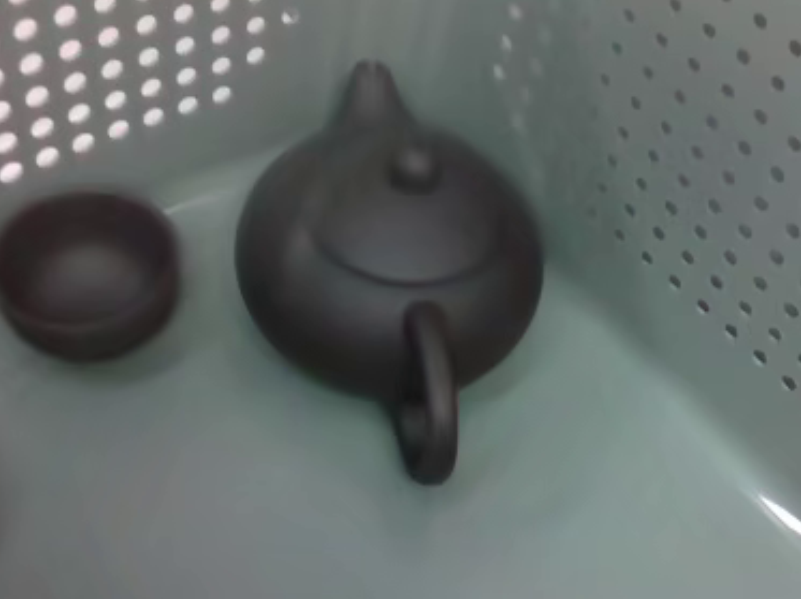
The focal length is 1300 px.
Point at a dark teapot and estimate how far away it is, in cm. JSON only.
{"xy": [389, 269], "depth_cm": 33.0}
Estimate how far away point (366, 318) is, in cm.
33.0
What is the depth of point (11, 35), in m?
0.30
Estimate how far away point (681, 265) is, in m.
0.35
